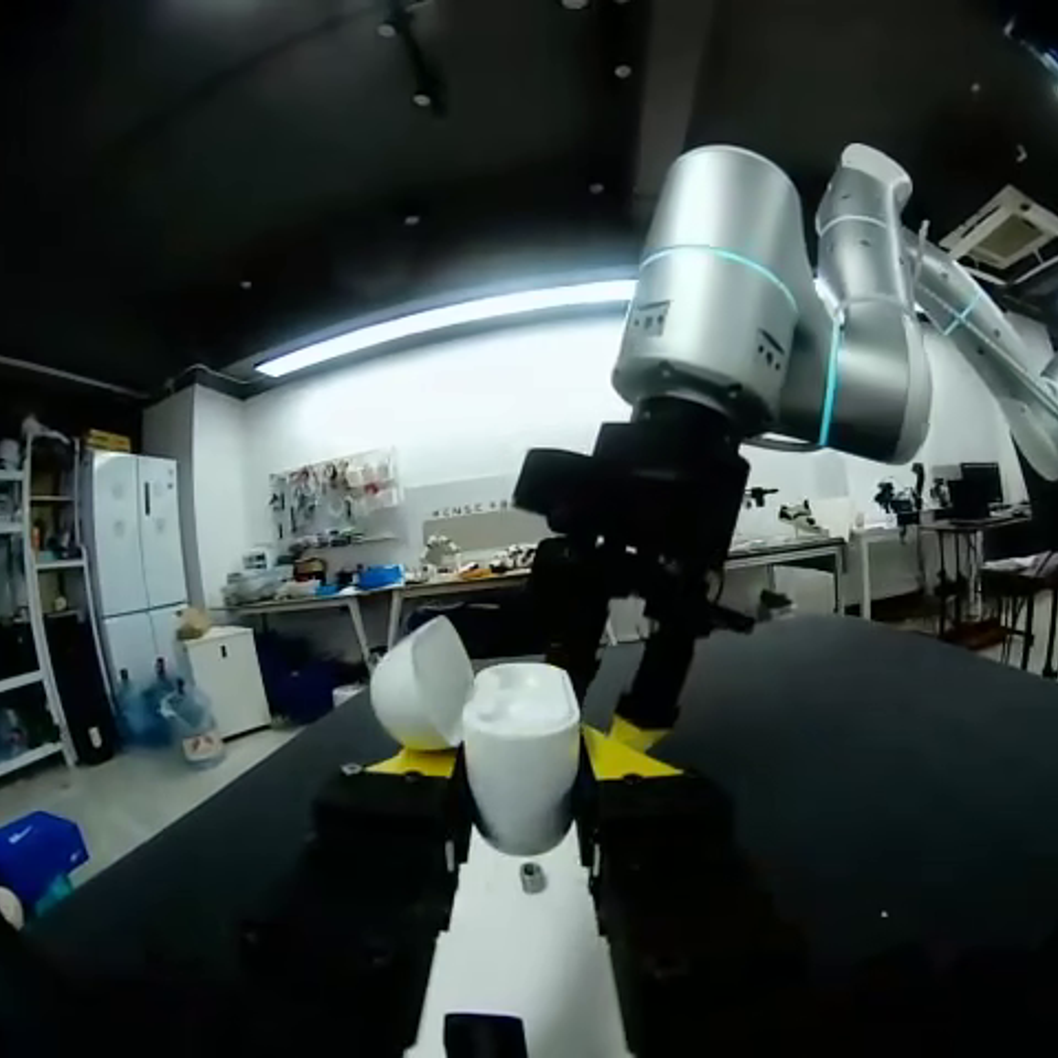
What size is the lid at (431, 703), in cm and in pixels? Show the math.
Physical size ≈ 2.7 cm
Edge pixels: (399, 640), (454, 749)
Apparent size = √((454 - 399)² + (749 - 640)²) = 122 px
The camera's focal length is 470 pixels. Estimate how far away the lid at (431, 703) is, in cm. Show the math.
Distance = focal length · physical size / apparent size = 470 · 2.7 / 122 = 10.4 cm
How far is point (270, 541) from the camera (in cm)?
336.0
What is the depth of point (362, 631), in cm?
270.1
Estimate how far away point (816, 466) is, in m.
2.754
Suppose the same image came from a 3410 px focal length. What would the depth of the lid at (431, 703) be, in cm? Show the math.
Distance = focal length · physical size / apparent size = 3410 · 2.7 / 122 = 75.5 cm
